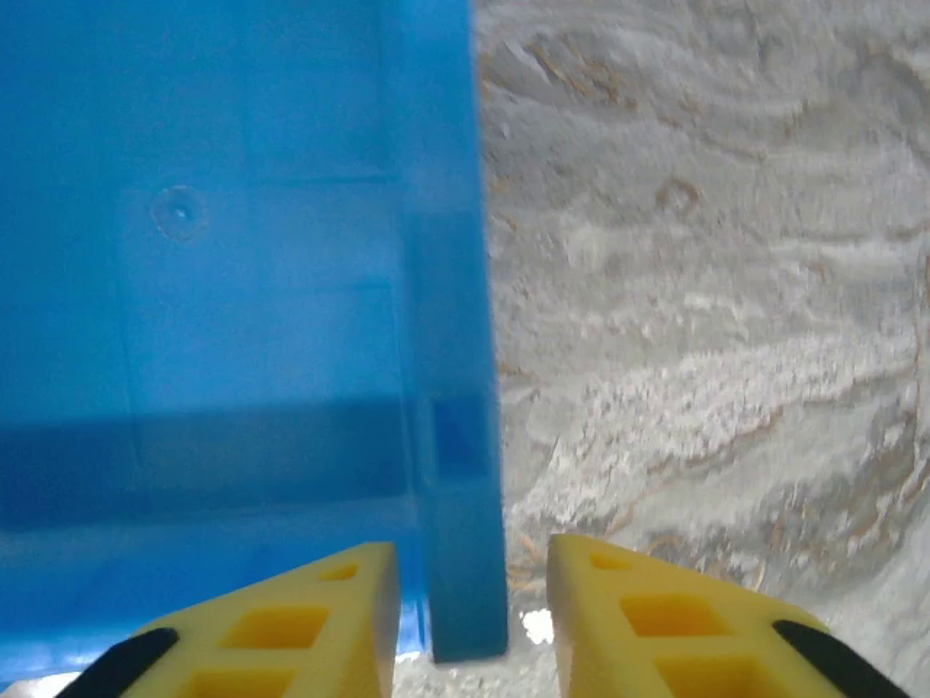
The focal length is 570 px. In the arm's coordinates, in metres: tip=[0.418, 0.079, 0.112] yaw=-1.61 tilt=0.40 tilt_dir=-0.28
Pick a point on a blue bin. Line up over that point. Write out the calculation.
Blue bin: pixel (247, 359)
Where the gripper would land: (473, 564)
Error right in the image ≈ -0.060 m
Error up in the image ≈ 0.030 m
Image right, in the arm's axes = (cos(yaw), sin(yaw)) = (cos(-1.61), sin(-1.61)) = (-0.039, -0.999)
Image up, in the arm's axes = (-sin(yaw), cos(yaw)) = (0.999, -0.039)
Move = error right · image right + error up · image up = -0.060 · (-0.039, -0.999) + 0.030 · (0.999, -0.039) = (0.032, 0.059) m
Target = tip + move = (0.418, 0.079) + (0.032, 0.059) = (0.450, 0.138) m
Distance to move = √(0.032² + 0.059²) = 0.067 m
Lined up to begin with (within 0.02 m)? 0.067 ≥ 0.02, so no
